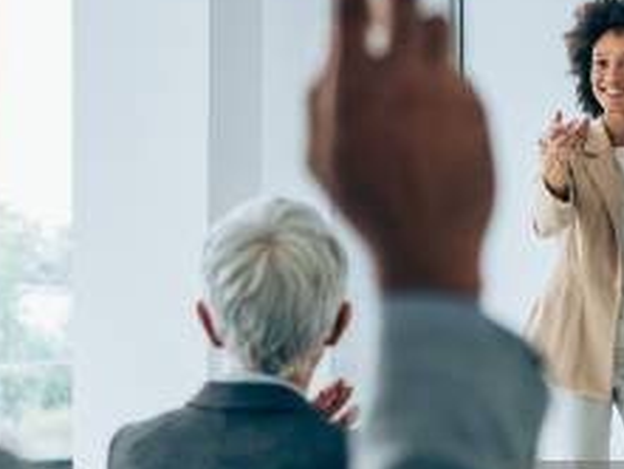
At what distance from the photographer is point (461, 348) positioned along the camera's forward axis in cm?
53

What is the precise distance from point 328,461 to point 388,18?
126 centimetres

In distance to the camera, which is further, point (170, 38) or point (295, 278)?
point (170, 38)

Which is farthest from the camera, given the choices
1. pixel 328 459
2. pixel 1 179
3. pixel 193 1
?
pixel 1 179

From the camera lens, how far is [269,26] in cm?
603

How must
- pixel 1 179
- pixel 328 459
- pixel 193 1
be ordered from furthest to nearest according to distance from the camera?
1. pixel 1 179
2. pixel 193 1
3. pixel 328 459

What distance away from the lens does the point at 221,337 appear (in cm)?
205

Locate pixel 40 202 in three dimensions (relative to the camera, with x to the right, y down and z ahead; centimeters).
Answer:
(-99, -12, 612)

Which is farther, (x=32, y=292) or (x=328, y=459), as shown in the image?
(x=32, y=292)

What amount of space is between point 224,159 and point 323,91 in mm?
3413

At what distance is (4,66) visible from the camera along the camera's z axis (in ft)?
19.6

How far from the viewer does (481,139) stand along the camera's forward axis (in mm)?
546

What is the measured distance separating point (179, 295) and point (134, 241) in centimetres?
19

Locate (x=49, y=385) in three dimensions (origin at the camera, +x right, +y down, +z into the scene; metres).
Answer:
(-0.97, 0.56, 6.16)

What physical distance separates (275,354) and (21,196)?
4.19 m

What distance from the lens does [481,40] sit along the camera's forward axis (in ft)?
18.8

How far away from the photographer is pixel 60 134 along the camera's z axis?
617cm

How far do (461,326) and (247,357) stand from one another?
1.50 metres

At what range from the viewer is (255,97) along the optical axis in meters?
4.06

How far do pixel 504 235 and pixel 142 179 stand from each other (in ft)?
6.54

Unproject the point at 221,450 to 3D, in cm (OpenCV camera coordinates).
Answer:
(-10, 23, 179)

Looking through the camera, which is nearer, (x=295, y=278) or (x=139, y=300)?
(x=295, y=278)

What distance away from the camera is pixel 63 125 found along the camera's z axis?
616 centimetres
